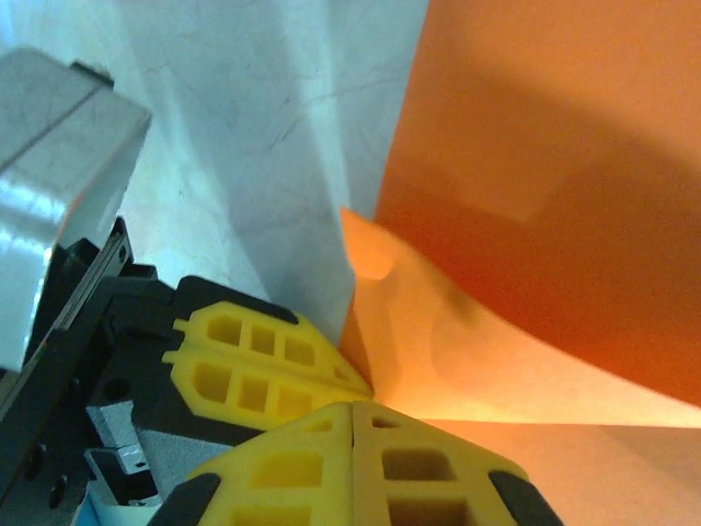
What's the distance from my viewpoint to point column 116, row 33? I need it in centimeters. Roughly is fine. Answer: Somewhere near 23 centimeters.
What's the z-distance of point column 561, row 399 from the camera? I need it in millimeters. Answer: I'd say 93 millimeters.
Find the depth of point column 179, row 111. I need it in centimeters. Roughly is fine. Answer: 20 centimeters or so.
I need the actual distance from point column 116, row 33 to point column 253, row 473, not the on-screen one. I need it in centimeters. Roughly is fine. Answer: Close to 26 centimeters.
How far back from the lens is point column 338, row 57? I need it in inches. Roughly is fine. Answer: 5 inches from the camera.
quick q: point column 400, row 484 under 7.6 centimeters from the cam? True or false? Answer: True
